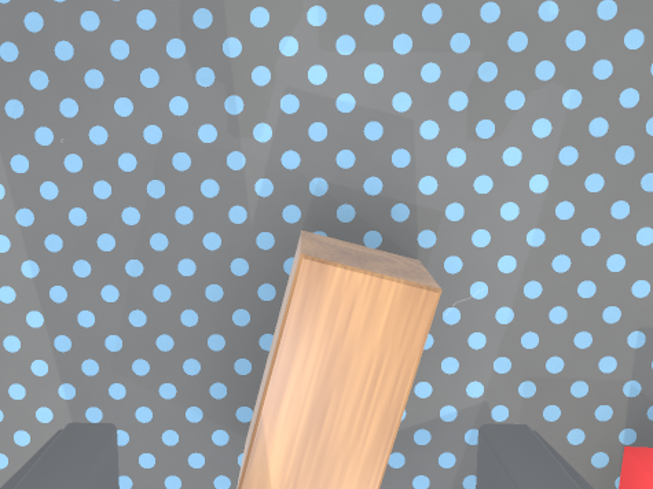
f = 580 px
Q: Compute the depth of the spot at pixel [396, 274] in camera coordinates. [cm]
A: 19.7 centimetres or so.
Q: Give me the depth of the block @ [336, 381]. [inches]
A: About 7.7 inches from the camera.
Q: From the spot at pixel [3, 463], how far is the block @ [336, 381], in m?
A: Approximately 0.157 metres.
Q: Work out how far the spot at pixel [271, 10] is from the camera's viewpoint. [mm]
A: Roughly 210 millimetres.
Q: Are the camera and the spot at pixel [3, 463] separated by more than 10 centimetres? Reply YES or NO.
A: YES
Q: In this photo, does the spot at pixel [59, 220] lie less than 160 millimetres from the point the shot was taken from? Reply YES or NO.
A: NO
